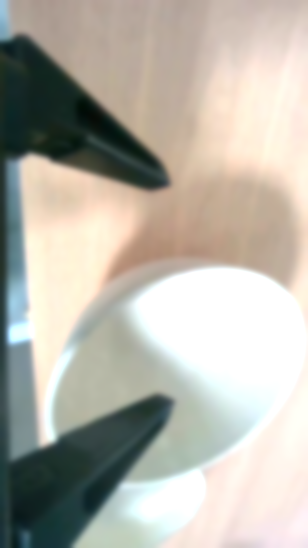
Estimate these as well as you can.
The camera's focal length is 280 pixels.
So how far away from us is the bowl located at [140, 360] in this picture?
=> The depth is 190 mm.
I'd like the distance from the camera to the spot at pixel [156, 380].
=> About 191 mm from the camera.
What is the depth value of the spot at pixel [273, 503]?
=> 392 mm from the camera.
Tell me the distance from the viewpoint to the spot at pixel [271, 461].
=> I'd say 339 mm.
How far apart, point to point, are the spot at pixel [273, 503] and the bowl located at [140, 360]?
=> Estimated: 383 mm.
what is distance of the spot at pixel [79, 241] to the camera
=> I'd estimate 150 mm.
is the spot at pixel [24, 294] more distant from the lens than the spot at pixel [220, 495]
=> nope
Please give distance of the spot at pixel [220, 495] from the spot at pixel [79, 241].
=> approx 367 mm
